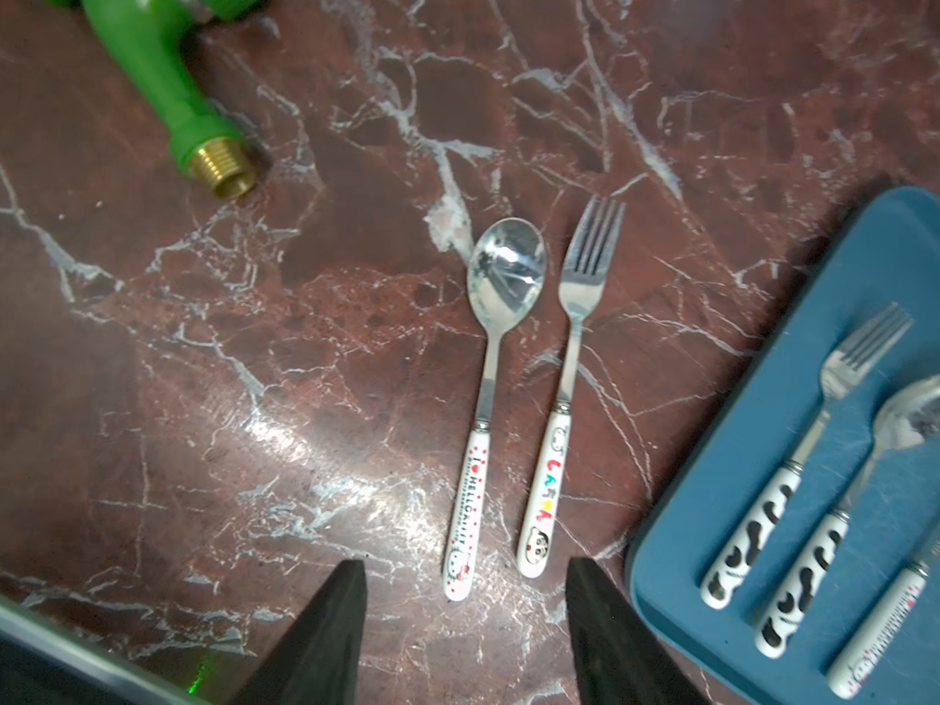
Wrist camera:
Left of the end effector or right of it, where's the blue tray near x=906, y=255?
Right.
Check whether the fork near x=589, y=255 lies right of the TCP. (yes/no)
Yes.
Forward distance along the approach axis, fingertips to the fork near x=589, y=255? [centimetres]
13.5cm.
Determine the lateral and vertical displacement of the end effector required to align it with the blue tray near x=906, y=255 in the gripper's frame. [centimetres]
25.2cm right; 3.2cm up.
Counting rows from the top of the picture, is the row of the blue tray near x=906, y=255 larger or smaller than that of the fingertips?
Smaller.
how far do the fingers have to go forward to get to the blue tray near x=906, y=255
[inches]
6.3in.
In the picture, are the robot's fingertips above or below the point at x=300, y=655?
Above.
